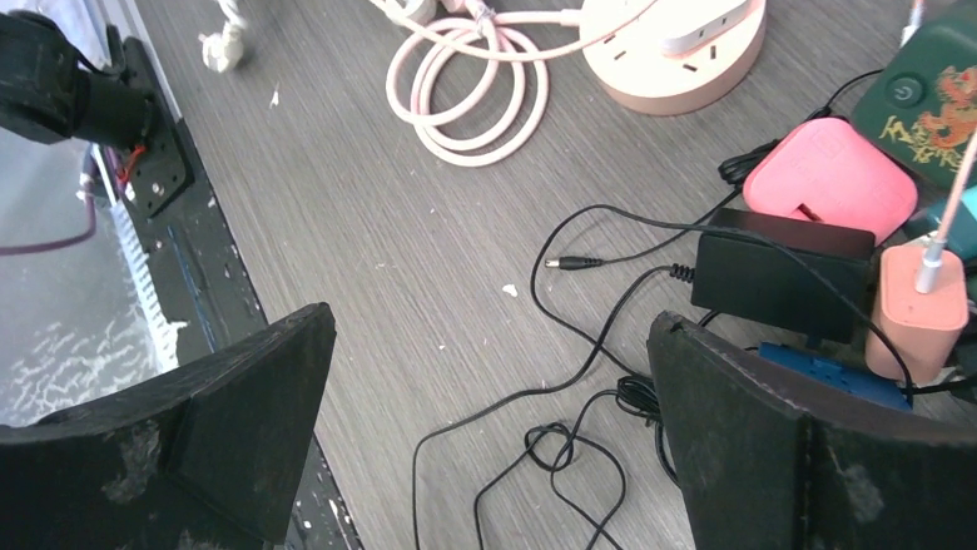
### Should the end effector go left or right so it's aligned with the dark green block at (917, 112)?
right

### Should the end effector go left or right so it's aligned with the black adapter at (754, 286)?
right

### How far must the end effector move forward until its tips are level with the dark green block at (917, 112)?
about 0.106 metres

### Along the approach direction, how far is the black adapter at (754, 286) past the fingertips?
about 0.069 metres

